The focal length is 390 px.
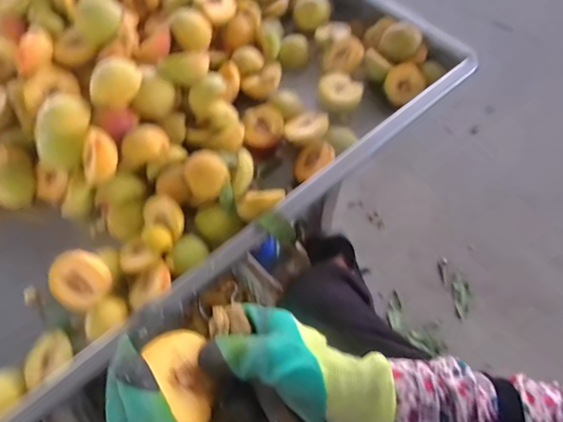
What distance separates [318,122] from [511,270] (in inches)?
34.99

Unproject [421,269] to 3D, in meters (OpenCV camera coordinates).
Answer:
(0.326, 0.137, 0.942)

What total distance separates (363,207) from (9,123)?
0.759 meters

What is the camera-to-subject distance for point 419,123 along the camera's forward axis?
1234 mm

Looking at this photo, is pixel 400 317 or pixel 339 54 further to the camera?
pixel 400 317

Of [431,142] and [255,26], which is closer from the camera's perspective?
[255,26]

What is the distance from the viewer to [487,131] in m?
1.194

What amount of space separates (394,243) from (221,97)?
604 millimetres

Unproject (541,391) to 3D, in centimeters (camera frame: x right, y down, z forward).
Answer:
(19.7, 13.7, 31.4)

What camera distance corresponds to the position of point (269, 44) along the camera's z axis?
23.92 inches

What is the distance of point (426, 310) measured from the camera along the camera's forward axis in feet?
2.892

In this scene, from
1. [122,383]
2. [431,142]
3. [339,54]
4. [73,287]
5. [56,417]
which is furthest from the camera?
[431,142]

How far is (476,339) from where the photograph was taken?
85.6cm

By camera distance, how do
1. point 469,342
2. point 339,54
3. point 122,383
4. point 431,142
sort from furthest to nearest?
point 431,142 > point 469,342 > point 339,54 > point 122,383

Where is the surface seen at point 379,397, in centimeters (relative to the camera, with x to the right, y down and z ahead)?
(7.0, 13.6, 29.4)

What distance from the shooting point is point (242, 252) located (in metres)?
0.455

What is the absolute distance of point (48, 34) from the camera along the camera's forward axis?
54.4 cm

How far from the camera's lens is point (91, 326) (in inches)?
16.89

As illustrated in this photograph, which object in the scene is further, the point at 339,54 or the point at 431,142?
the point at 431,142

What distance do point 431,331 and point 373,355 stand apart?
0.615m

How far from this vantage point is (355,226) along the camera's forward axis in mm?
963

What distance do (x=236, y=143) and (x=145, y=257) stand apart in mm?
192

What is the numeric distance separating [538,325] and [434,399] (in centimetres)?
69.6
